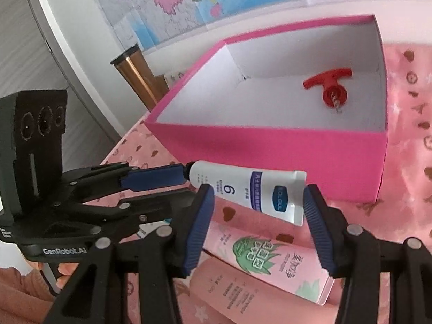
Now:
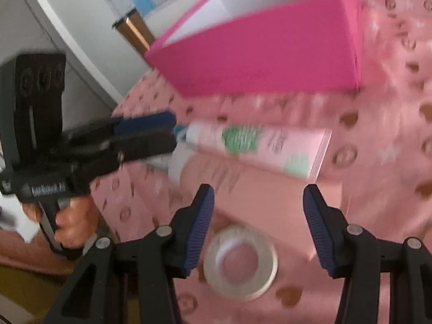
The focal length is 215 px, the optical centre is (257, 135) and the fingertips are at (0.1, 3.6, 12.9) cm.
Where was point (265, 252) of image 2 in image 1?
out of view
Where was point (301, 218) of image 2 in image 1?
out of view
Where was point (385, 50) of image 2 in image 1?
[406, 150]
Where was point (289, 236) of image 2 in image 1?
out of view
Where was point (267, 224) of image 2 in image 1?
out of view
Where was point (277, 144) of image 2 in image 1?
[289, 267]
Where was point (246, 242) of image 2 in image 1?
out of view
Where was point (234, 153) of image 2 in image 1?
[246, 270]
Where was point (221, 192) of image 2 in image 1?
[233, 309]
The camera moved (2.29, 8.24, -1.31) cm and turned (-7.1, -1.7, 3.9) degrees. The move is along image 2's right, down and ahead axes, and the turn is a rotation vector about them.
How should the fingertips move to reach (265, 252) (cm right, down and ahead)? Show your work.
In image 1: out of view, so can't triangulate
Depth ≈ 14.0 cm
Right of the camera ≈ 0.6 cm
Down from the camera ≈ 8.6 cm
Offset = (right, down, depth) − fingertips = (0.6, 8.6, 14.0) − (0.1, 3.6, 12.9) = (0.5, 5.0, 1.1) cm
Between the fingers? no
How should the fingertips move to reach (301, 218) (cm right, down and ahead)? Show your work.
In image 1: out of view, so can't triangulate
Depth ≈ 13.7 cm
Right of the camera ≈ 3.0 cm
Down from the camera ≈ 5.7 cm
Offset = (right, down, depth) − fingertips = (3.0, 5.7, 13.7) − (0.1, 3.6, 12.9) = (2.9, 2.1, 0.8) cm
Between the fingers? no
